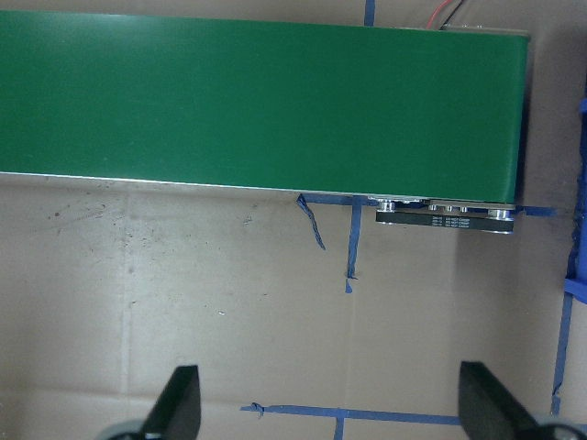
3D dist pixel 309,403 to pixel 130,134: 34.5 centimeters
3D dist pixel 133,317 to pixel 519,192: 44.9 centimeters
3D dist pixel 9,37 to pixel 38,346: 33.0 centimeters
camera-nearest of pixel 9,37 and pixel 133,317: Pixel 9,37
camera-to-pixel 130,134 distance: 39.1 centimeters
